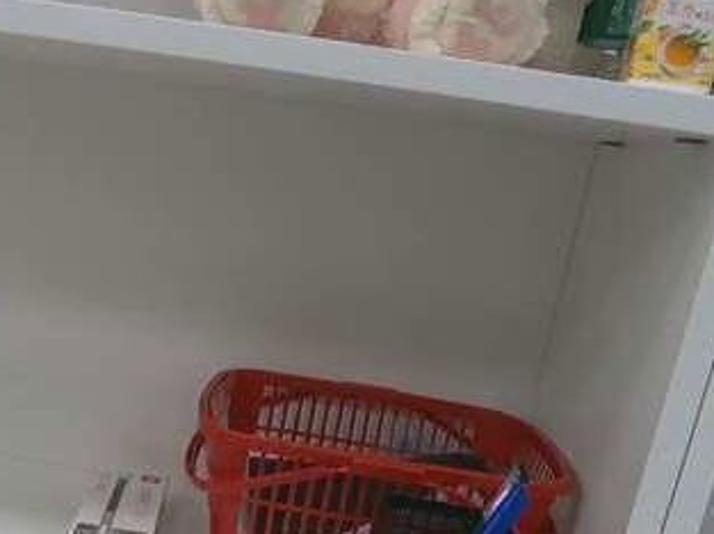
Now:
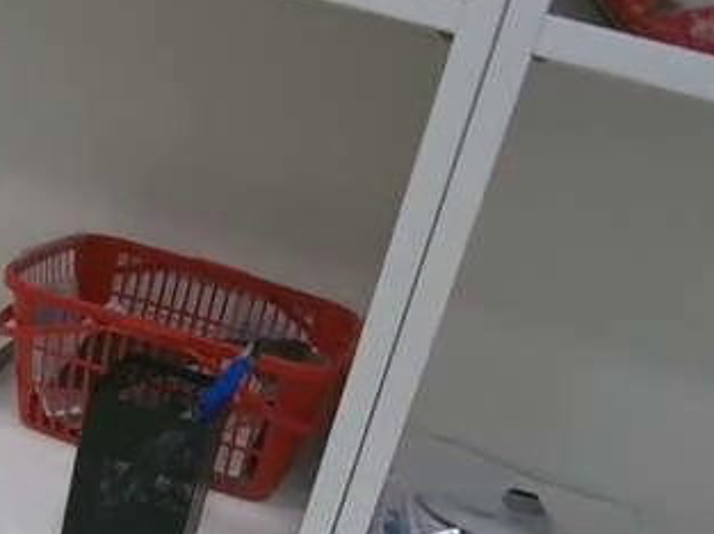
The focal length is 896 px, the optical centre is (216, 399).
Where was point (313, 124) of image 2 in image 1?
[457, 236]
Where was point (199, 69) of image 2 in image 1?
[335, 193]
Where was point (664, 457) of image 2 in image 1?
out of view
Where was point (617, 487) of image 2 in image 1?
out of view
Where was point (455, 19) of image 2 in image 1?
out of view
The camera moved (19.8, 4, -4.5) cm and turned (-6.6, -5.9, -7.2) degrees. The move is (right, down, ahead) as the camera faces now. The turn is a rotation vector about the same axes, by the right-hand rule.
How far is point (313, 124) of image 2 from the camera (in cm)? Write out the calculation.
In image 1: (457, 236)
Lens distortion: small
Without the rotation = (457, 236) rotated by (6.6, 5.9, 7.2) degrees = (594, 159)
Disparity in x = 594 - 313 = 281 px
Pixels from centre = 594 - 216 = 378 px
Depth = (focal length · move right - pixels from centre · move ahead) / disparity = (896 · 19.8 - 378 · (-4.5)) / 281 = (17740.8 - (-1701)) / 281 = 19441.8 / 281 = 69.2 cm
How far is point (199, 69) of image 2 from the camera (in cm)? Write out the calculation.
In image 1: (335, 193)
Lens distortion: small
Without the rotation = (335, 193) rotated by (6.6, 5.9, 7.2) degrees = (469, 99)
Disparity in x = 469 - 199 = 270 px
Pixels from centre = 469 - 216 = 253 px
Depth = (focal length · move right - pixels from centre · move ahead) / disparity = (896 · 19.8 - 253 · (-4.5)) / 270 = (17740.8 - (-1138.5)) / 270 = 18879.3 / 270 = 69.9 cm
